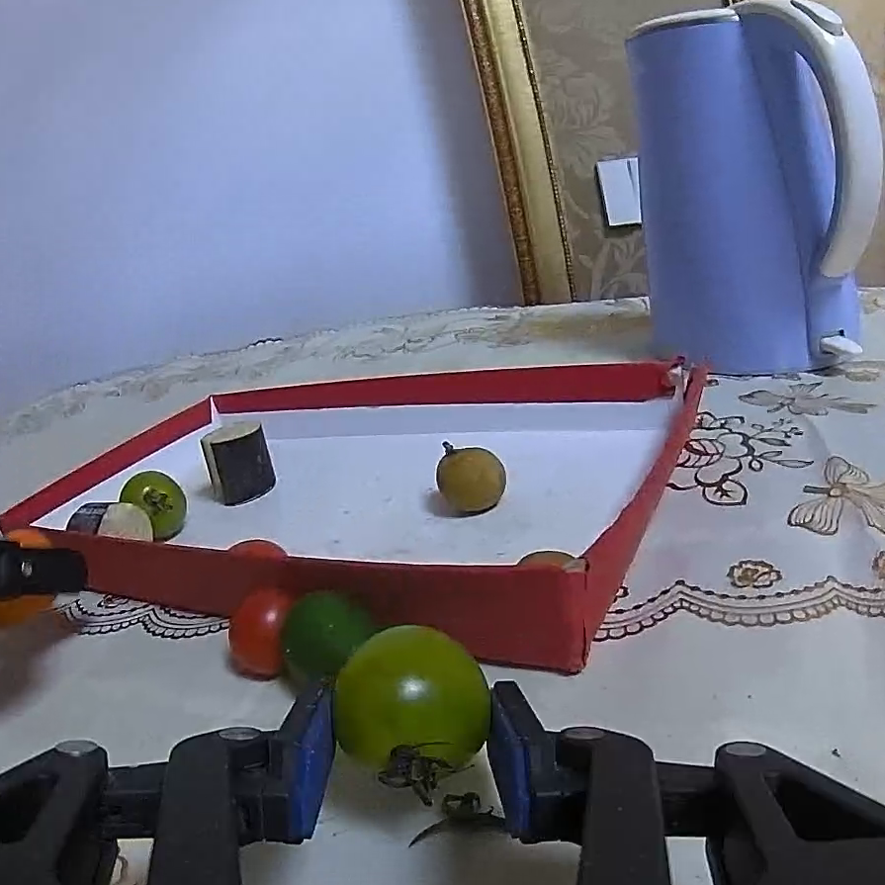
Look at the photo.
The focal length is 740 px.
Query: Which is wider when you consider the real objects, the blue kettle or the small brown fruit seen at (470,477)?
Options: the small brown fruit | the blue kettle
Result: the blue kettle
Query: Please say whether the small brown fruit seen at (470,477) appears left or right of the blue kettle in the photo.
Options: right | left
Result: left
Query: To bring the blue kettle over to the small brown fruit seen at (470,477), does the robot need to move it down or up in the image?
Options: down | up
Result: down
